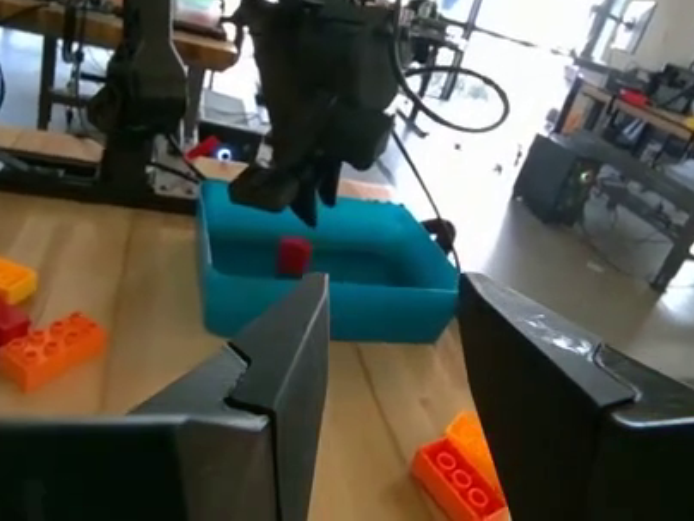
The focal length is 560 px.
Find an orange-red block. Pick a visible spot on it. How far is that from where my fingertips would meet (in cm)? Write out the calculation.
Where the fingertips would meet: at (408, 303), depth ≈ 10.9 cm
Orange-red block: at (38, 356), depth ≈ 37.9 cm
Ahead = object depth − fingertip depth = 37.9 − 10.9 = 27.0 cm
Right of the fingertips ≈ -22.5 cm
Down from the fingertips ≈ 8.3 cm
Straight-line distance = √(ahead² + right² + down²) = √(27.0² + (-22.5)² + 8.3²) = 36.1 cm
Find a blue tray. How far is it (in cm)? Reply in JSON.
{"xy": [378, 255], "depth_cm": 68.8}
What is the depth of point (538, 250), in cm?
302.2
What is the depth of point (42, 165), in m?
0.638
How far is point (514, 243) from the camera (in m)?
3.034
